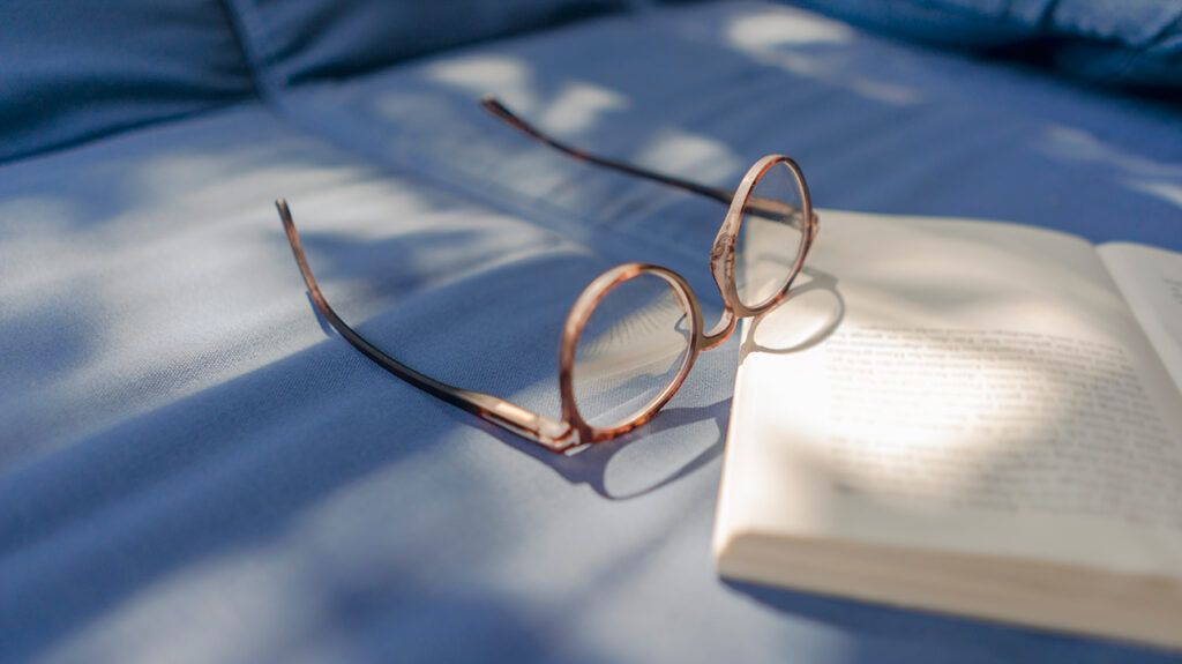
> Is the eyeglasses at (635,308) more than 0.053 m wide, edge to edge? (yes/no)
Yes.
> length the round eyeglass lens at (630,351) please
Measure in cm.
Approximately 4.6 cm.
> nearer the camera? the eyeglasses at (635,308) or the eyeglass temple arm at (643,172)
The eyeglasses.
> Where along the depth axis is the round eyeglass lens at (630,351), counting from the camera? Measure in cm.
Approximately 29.2 cm.
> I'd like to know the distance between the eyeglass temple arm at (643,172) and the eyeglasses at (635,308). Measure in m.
Approximately 0.086 m.
